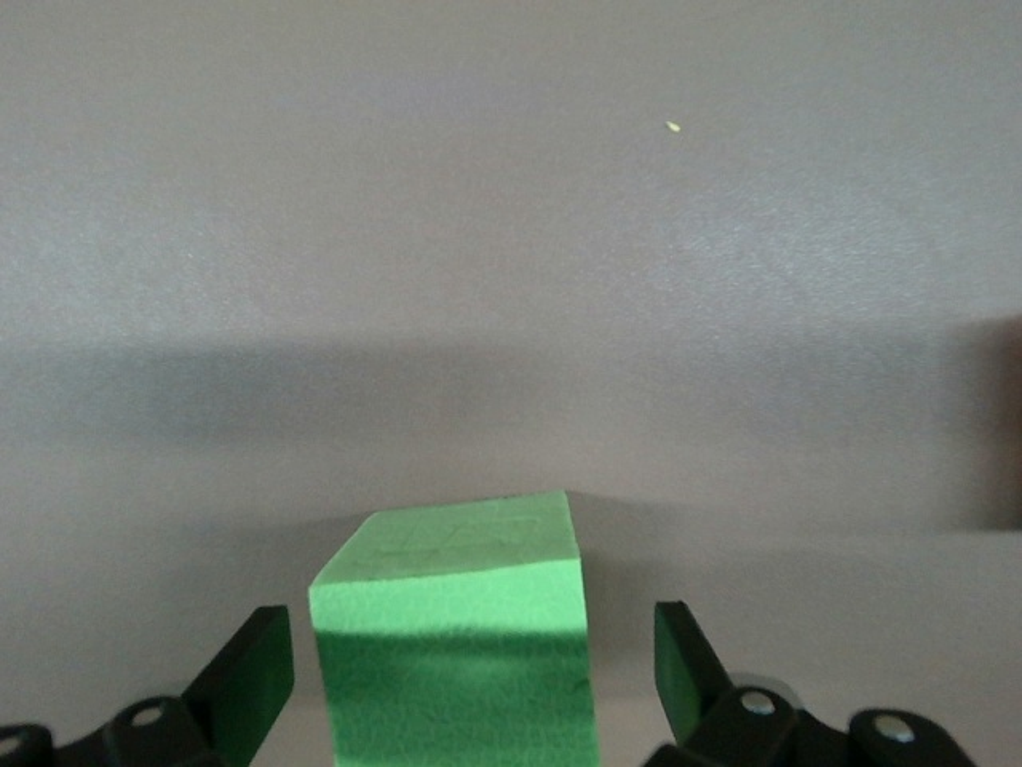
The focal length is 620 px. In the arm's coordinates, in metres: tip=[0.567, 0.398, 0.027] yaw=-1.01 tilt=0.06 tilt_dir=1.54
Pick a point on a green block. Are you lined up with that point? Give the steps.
Green block: pixel (455, 641)
Spot straight below the gripper: (474, 611)
Error right in the image ≈ 0.000 m
Error up in the image ≈ 0.009 m, ignoring height (the point only appears below the landing spot because of the viewpoint)
Image right, in the arm's axes = (cos(yaw), sin(yaw)) = (cos(-1.01), sin(-1.01)) = (0.532, -0.847)
Image up, in the arm's axes = (-sin(yaw), cos(yaw)) = (0.847, 0.532)
Move = error right · image right + error up · image up = 0.000 · (0.532, -0.847) + 0.009 · (0.847, 0.532) = (0.008, 0.005) m
Target = tip + move = (0.567, 0.398) + (0.008, 0.005) = (0.575, 0.403) m
Distance to move = √(0.008² + 0.005²) = 0.009 m
Lined up (within 0.02 m)? 0.009 < 0.02, so yes
